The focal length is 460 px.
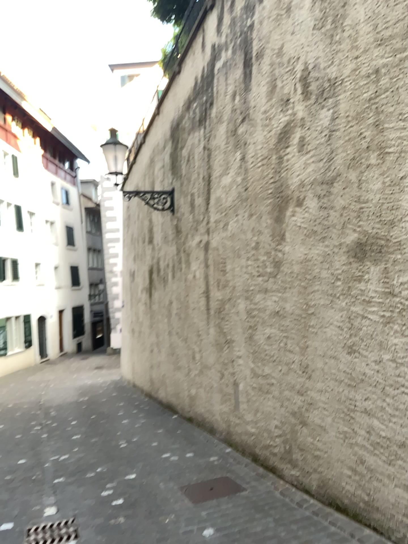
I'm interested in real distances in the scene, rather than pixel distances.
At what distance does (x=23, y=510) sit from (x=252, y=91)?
14.1ft

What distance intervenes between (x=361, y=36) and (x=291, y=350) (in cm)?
225

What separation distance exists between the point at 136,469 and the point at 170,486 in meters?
0.58

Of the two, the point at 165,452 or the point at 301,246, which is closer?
the point at 301,246

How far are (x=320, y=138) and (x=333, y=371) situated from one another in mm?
1610

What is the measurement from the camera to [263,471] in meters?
4.05

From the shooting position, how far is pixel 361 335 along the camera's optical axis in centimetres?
277

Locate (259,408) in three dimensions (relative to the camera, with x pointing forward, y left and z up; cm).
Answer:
(422, -52, -131)

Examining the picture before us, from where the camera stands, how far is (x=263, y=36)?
166 inches

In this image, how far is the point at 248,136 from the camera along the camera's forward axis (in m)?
4.48

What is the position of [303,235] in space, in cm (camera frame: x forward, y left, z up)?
(342, -75, 23)

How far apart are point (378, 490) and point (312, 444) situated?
75 centimetres

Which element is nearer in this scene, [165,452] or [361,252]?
[361,252]

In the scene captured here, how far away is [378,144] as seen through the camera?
2.61 meters

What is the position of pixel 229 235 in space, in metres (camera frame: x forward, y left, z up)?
(4.93, -0.29, 0.33)

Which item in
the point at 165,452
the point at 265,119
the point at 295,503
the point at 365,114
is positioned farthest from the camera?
the point at 165,452

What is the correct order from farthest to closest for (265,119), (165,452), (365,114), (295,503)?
(165,452) → (265,119) → (295,503) → (365,114)

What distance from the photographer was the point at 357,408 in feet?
9.20

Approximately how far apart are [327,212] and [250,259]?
4.50 ft

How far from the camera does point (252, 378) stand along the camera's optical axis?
4.35 meters

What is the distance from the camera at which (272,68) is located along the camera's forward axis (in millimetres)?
3992

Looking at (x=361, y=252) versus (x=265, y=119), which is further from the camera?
(x=265, y=119)

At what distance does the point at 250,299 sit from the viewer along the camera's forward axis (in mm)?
4398
